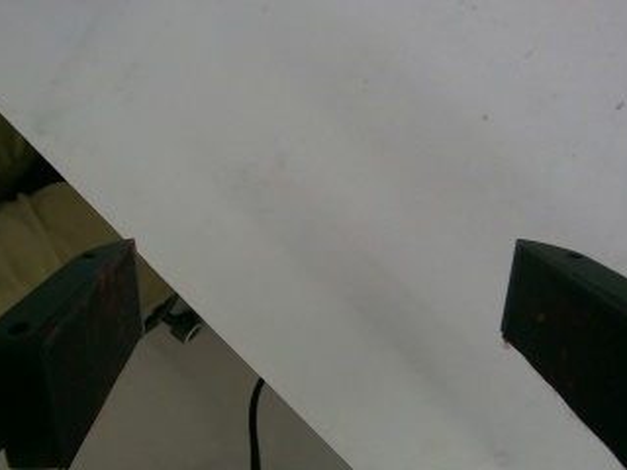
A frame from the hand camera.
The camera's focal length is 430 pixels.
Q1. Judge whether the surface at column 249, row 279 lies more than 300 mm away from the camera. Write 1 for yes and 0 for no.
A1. 0

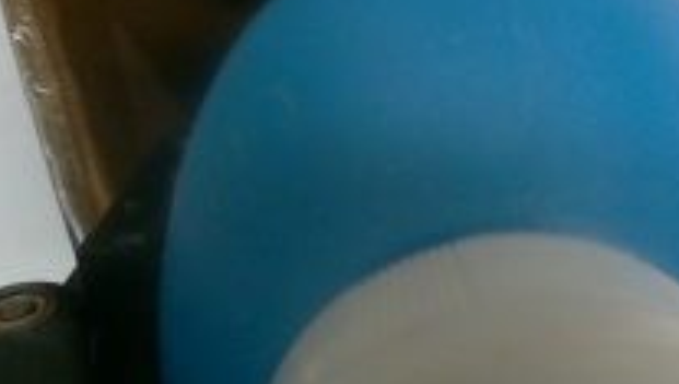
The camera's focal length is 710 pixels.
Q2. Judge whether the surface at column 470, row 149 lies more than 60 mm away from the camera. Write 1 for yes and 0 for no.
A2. 1

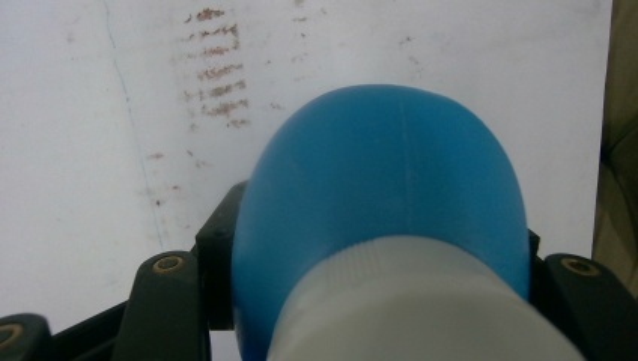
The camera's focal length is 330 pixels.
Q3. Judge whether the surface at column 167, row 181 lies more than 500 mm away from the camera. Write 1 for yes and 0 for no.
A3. 0

